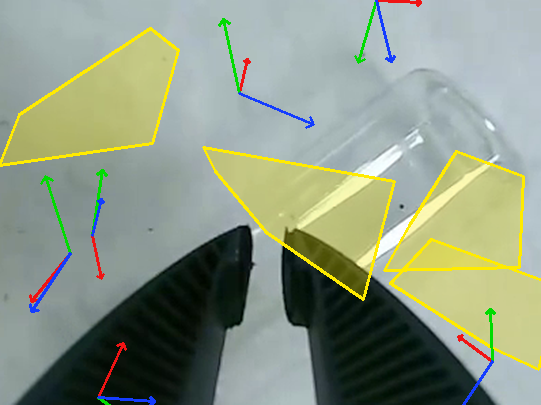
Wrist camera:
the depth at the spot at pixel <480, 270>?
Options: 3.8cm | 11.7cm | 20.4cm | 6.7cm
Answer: 20.4cm
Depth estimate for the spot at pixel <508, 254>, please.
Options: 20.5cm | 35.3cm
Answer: 20.5cm
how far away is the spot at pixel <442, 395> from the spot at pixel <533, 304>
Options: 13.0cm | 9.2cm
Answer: 13.0cm
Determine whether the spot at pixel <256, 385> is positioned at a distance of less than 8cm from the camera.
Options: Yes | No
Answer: No
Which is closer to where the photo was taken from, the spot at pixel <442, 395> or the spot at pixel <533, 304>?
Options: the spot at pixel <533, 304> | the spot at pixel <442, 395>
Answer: the spot at pixel <442, 395>
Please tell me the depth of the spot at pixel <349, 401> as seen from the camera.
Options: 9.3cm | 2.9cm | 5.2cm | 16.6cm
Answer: 9.3cm
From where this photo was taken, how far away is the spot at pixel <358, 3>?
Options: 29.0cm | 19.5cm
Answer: 19.5cm
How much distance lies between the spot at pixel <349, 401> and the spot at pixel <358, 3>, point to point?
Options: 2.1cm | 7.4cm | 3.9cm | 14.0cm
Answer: 14.0cm
